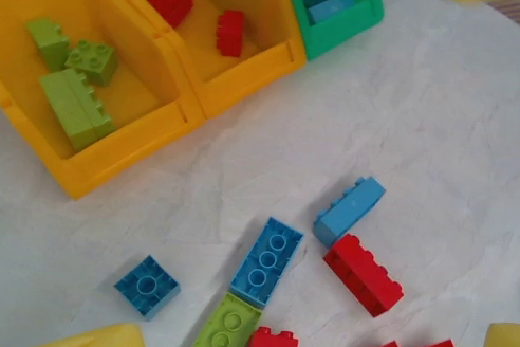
### Swinging the camera left or right: which one points it more at the small blue brick at column 148, row 287?
(A) left (B) right
A

### If a level laser beam moves upward across the image from its bottom, which of the small blue brick at column 148, row 287 or the lime green brick at column 218, row 346 does it cross first?
(A) the small blue brick (B) the lime green brick
B

### Which direction, left or right, do you sweep the small blue brick at column 148, row 287 to get it closer to the gripper, as the camera sees it?
(A) left (B) right
B

